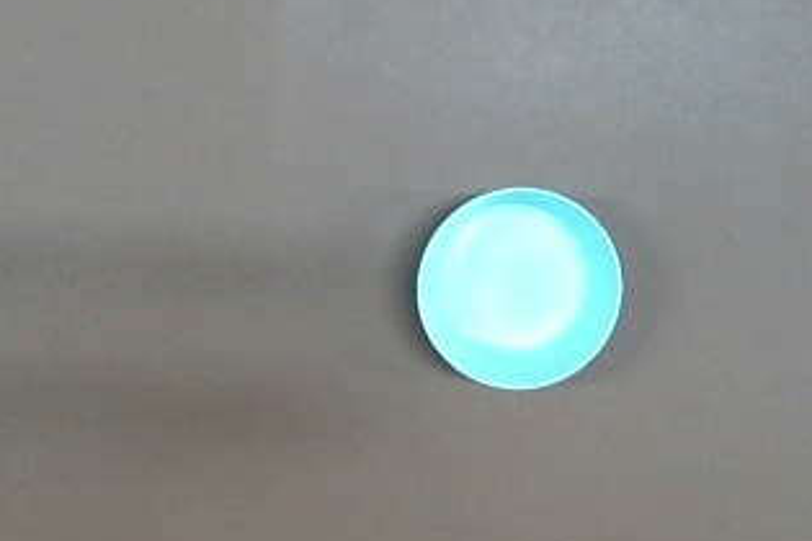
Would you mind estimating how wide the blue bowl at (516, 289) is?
I'd put it at 4.9 in.
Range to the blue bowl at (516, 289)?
Looks like 24.7 in.
